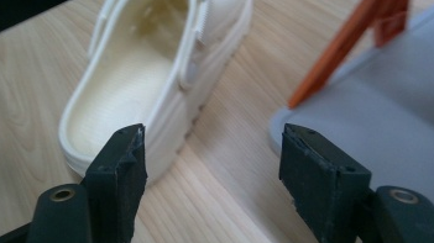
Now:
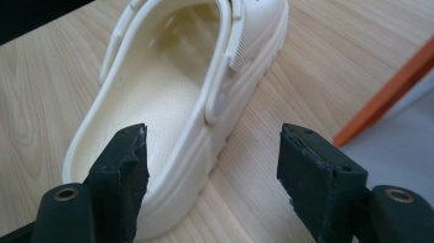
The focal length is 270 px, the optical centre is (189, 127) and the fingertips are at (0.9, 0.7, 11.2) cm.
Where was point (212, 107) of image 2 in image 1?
[184, 74]
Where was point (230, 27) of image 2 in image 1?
[197, 8]
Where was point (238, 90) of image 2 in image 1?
[208, 65]
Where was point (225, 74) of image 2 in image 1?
[195, 46]
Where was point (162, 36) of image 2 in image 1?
[142, 24]
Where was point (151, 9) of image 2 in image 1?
out of view
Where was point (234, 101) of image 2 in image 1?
[205, 74]
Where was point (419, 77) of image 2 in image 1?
[349, 47]
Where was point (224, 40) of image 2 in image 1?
[192, 18]
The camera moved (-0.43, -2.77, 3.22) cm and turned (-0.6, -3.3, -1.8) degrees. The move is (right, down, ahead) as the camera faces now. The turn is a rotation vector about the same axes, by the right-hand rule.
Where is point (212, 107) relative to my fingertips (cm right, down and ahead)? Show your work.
Same point in image 1: (184, 74)
Lens distortion: small
Corrected for the turn = (184, 74) rotated by (0.6, 3.3, 1.8) degrees = (201, 71)
Disparity in y = 71 - 107 = -36 px
Pixels from centre = 71 - 127 = -56 px
Depth = (focal length * move down - pixels from centre * move ahead) / disparity = (270 * (-2.77) - (-56) * 3.22) / (-36) = (-747.9 - (-180.32)) / (-36) = -567.58 / (-36) = 15.8 cm
Right of the camera = (x - centre x) * depth / focal length = (212 - 189) * 15.8 / 270 = 1.3 cm
Down from the camera = (y - centre y) * depth / focal length = (107 - 127) * 15.8 / 270 = -1.2 cm
From the fingertips = (right, down, depth) - fingertips = (1.3, -1.2, 15.8) - (0.9, 0.7, 11.2) = (0.4, -1.9, 4.6) cm
Between the fingers? no
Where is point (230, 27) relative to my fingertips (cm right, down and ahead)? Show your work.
Same point in image 1: (197, 8)
Lens distortion: small
Corrected for the turn = (197, 8) rotated by (0.6, 3.3, 1.8) degrees = (216, 5)
Disparity in y = 5 - 27 = -22 px
Pixels from centre = 5 - 127 = -122 px
Depth = (focal length * move down - pixels from centre * move ahead) / disparity = (270 * (-2.77) - (-122) * 3.22) / (-22) = (-747.9 - (-392.84)) / (-22) = -355.06 / (-22) = 16.1 cm
Right of the camera = (x - centre x) * depth / focal length = (230 - 189) * 16.1 / 270 = 2.4 cm
Down from the camera = (y - centre y) * depth / focal length = (27 - 127) * 16.1 / 270 = -6.0 cm
From the fingertips = (right, down, depth) - fingertips = (2.4, -6.0, 16.1) - (0.9, 0.7, 11.2) = (1.5, -6.7, 4.9) cm
Between the fingers? no
